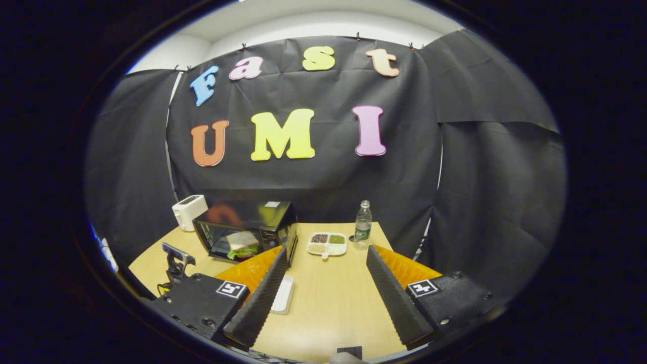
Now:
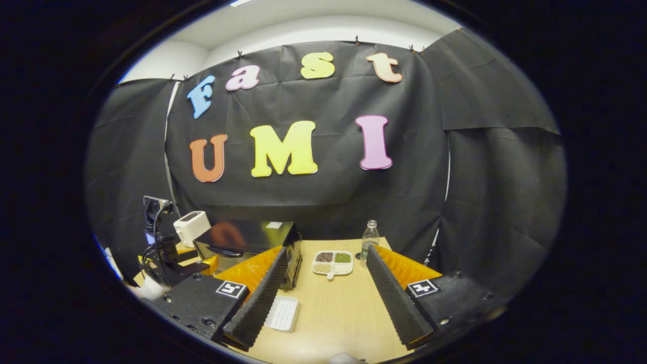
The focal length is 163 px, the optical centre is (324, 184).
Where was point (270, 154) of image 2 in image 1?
[269, 139]
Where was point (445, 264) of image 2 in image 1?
[437, 253]
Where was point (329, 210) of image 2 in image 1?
[324, 194]
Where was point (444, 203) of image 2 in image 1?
[436, 192]
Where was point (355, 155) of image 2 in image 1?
[351, 142]
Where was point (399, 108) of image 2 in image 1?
[394, 100]
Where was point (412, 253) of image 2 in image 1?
[405, 241]
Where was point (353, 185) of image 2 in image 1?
[348, 170]
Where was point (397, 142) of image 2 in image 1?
[391, 131]
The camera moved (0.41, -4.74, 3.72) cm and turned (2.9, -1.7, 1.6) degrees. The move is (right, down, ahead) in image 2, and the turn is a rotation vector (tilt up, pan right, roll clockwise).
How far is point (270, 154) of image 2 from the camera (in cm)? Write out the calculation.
In image 1: (269, 139)
Lens distortion: too large to triangulate
Depth ≈ 79.2 cm
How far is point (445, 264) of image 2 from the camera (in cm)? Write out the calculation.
In image 1: (437, 253)
Lens distortion: too large to triangulate
Depth ≈ 68.0 cm
